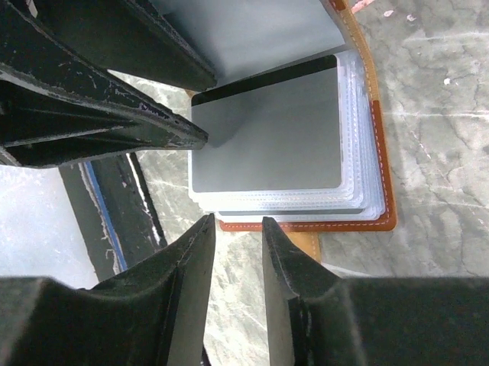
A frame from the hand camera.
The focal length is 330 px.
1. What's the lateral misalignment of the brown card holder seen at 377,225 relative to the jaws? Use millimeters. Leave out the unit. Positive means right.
+63
